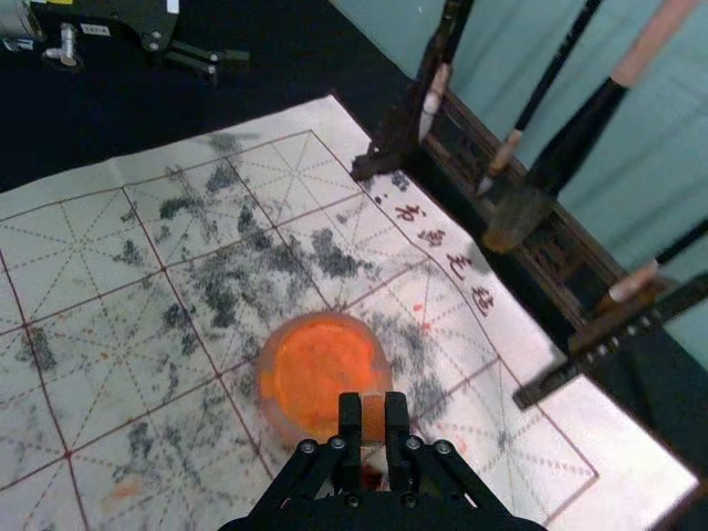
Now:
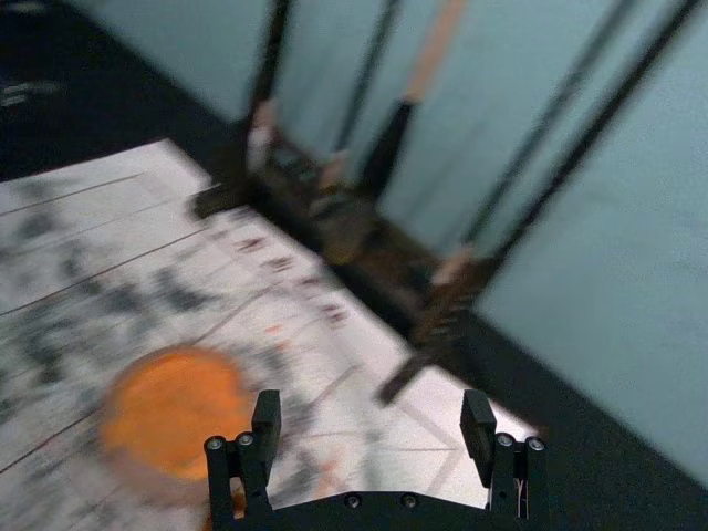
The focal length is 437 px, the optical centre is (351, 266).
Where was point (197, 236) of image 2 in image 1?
[356, 198]
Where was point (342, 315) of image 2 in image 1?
[492, 303]
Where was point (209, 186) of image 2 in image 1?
[374, 147]
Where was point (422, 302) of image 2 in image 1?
[587, 309]
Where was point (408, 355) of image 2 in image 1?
[559, 359]
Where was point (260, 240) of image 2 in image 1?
[416, 209]
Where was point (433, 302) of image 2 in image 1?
[603, 315]
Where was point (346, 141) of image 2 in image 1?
[529, 120]
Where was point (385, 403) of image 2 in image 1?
[526, 405]
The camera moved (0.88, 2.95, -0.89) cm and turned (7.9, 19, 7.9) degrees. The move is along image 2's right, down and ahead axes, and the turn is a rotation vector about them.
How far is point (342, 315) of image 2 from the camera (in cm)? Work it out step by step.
Match in image 1: (492, 303)
Lens distortion: small
Corrected for the turn = (492, 303) rotated by (-7.9, -19, -7.9) degrees = (352, 352)
Parallax in y = 352 − 315 = 37 px
Pixels from centre = 352 − 266 = 86 px
Depth = (focal length × move down − pixels from centre × move ahead) ÷ parallax = (437 × 2.95 − 86 × (-0.89)) ÷ 37 = (1289.15 − (-76.54)) ÷ 37 = 1365.69 ÷ 37 = 36.9 cm
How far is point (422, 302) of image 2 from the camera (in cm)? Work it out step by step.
Match in image 1: (587, 309)
Lens distortion: small
Corrected for the turn = (587, 309) rotated by (-7.9, -19, -7.9) degrees = (433, 342)
Parallax in y = 342 − 302 = 40 px
Pixels from centre = 342 − 266 = 76 px
Depth = (focal length × move down − pixels from centre × move ahead) ÷ parallax = (437 × 2.95 − 76 × (-0.89)) ÷ 40 = (1289.15 − (-67.64)) ÷ 40 = 1356.79 ÷ 40 = 33.9 cm
